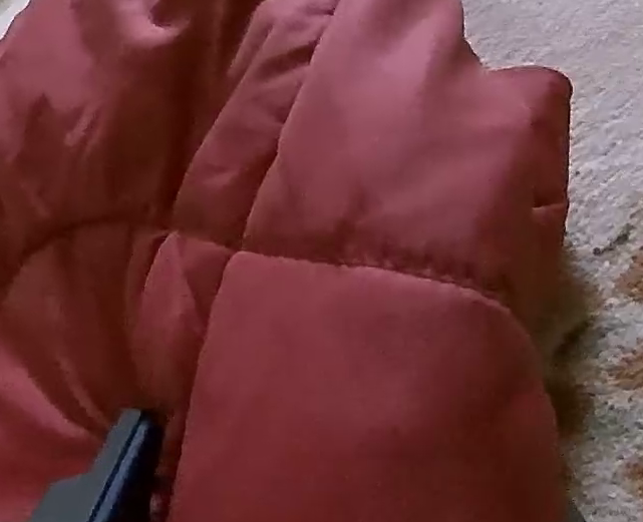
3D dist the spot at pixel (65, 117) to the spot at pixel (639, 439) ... 5.9 in
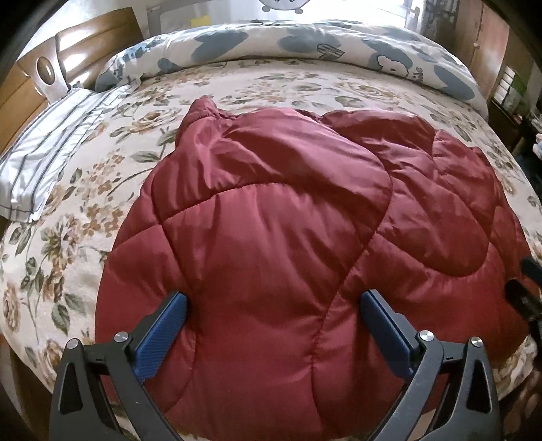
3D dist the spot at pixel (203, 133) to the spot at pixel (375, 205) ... 6.0 in
